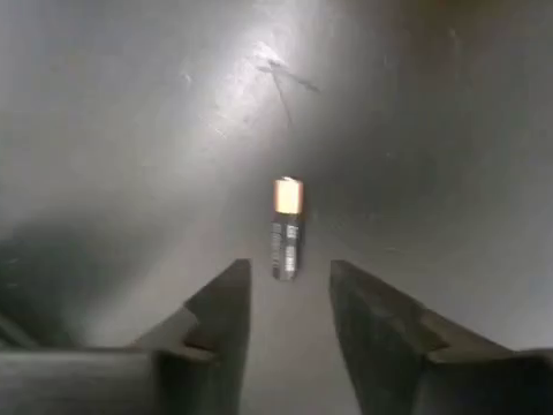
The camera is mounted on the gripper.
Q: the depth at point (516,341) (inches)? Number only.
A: 6.9
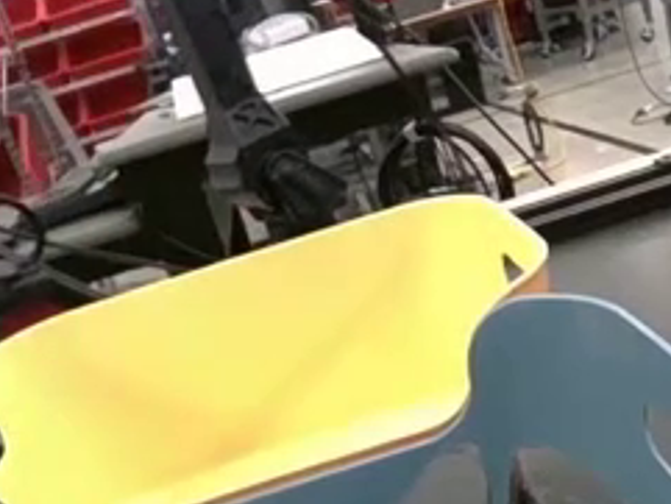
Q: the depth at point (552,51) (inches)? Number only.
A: 194.2
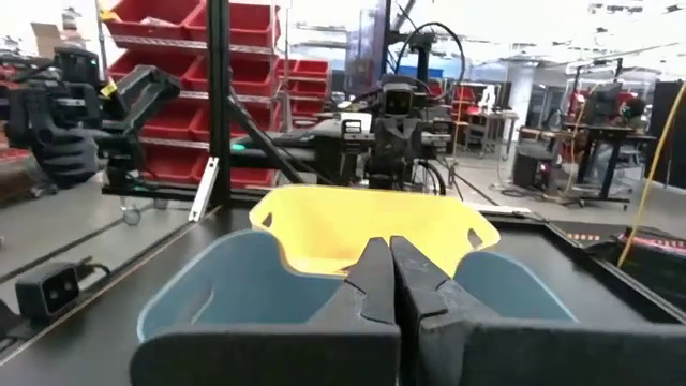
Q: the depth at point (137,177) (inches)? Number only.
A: 33.2
